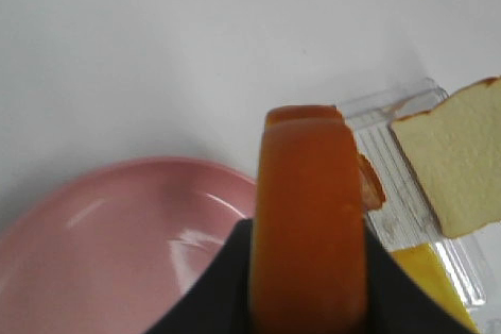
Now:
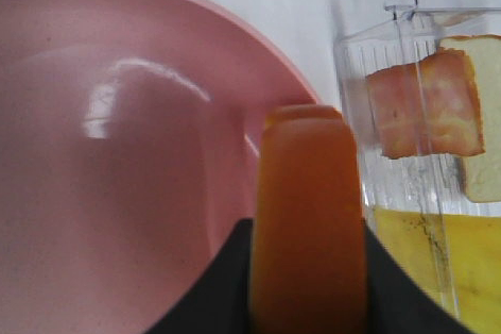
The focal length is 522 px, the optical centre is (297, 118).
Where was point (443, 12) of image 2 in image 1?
[362, 112]
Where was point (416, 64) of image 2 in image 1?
hidden
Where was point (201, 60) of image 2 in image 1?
[199, 188]
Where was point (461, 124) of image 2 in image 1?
[373, 188]
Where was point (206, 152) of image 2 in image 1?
[216, 244]
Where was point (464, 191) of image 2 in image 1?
[441, 232]
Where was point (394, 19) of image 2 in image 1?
hidden
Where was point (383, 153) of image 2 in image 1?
hidden
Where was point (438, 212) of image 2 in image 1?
hidden
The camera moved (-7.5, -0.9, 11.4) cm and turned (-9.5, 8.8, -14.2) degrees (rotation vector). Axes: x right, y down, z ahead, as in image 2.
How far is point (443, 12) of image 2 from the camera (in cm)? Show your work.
Match in image 1: (362, 112)
Lens distortion: small
With the camera's turn undone = (362, 112) rotated by (9.5, -8.8, 14.2) degrees = (293, 32)
Disparity in x = 293 - 443 = -150 px
Pixels from centre = 293 - 297 = -4 px
Depth = (focal length × move right - pixels from centre × move ahead) / disparity = (522 × (-7.5) - (-4) × 11.4) / (-150) = (-3915 - (-45.6)) / (-150) = -3869.4 / (-150) = 25.8 cm
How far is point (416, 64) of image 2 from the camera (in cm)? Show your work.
Match in image 1: hidden, so can't triangulate
Estimated depth ≈ 23.4 cm
